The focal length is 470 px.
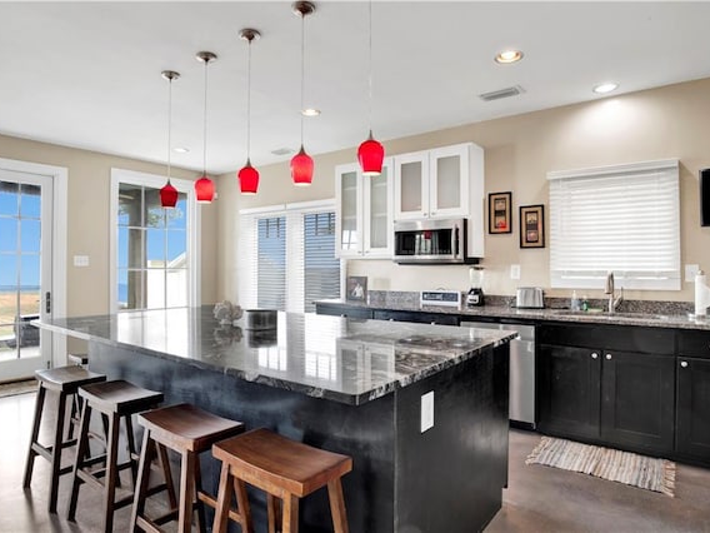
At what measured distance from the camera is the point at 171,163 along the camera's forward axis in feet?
19.5

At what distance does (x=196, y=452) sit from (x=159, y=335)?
29.0 inches

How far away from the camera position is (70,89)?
11.4 ft

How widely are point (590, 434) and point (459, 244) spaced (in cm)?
174

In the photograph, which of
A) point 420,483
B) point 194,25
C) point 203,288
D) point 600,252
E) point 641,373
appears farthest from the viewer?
point 203,288

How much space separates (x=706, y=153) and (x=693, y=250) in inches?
27.0

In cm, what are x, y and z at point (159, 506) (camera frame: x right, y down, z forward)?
(-101, 124, 241)

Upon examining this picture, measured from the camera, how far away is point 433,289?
15.2ft

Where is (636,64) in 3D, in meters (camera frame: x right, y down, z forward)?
(1.84, -1.32, 3.13)

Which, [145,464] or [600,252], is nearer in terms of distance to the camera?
[145,464]

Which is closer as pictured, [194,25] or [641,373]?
[194,25]

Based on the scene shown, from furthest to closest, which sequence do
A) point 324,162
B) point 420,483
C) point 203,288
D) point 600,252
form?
point 203,288 → point 324,162 → point 600,252 → point 420,483

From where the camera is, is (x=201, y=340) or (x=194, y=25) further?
(x=194, y=25)

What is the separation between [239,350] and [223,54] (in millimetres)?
1985

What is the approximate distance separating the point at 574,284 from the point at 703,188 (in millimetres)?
1070

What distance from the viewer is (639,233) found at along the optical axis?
3610 millimetres

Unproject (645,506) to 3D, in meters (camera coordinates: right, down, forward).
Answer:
(1.52, 1.26, 2.53)

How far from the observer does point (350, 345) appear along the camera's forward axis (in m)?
2.07

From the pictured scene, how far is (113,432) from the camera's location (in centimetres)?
212

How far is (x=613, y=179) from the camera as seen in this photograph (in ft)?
12.2

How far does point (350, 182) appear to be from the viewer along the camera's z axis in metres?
4.92

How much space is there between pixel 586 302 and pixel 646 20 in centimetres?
201

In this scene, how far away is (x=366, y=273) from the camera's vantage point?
202 inches
